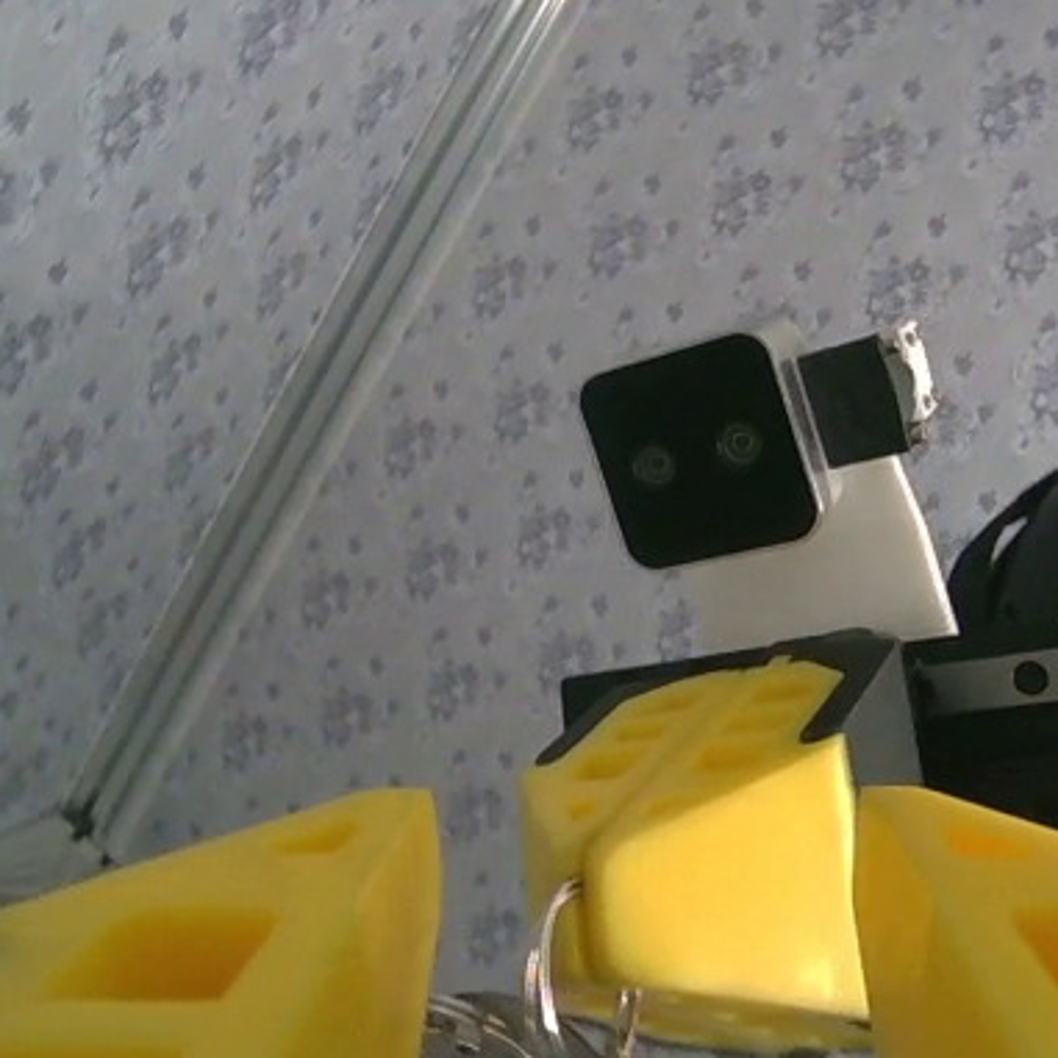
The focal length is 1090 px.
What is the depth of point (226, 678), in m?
0.814
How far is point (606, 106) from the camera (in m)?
0.728
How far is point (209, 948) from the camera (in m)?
0.073
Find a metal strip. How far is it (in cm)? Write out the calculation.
Pixel: (359, 331)
Edge pixels: (345, 277), (410, 313)
Apparent span = √((410 − 345)² + (313 − 277)²) = 74 px
Actual span ≈ 5.0 cm
Distance = focal length × actual span / apparent span = 1090 × 5.0 / 74 = 73.6 cm
